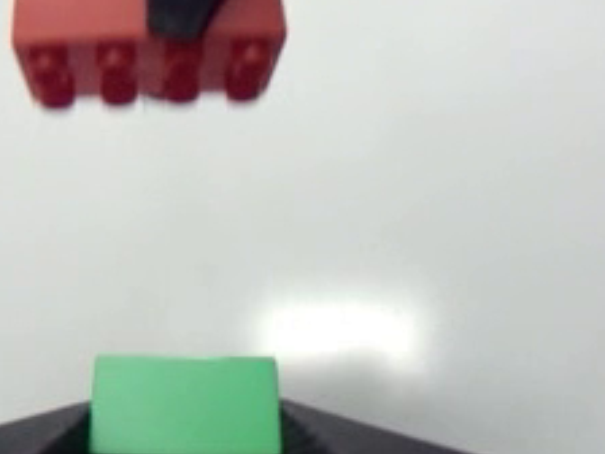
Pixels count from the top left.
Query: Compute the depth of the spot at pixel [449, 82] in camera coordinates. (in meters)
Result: 0.468 meters
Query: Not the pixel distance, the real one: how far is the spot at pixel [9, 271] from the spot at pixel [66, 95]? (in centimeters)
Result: 29.2 centimeters
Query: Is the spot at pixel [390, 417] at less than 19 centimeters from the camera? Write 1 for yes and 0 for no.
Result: 0
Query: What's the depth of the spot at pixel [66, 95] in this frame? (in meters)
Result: 0.139 meters
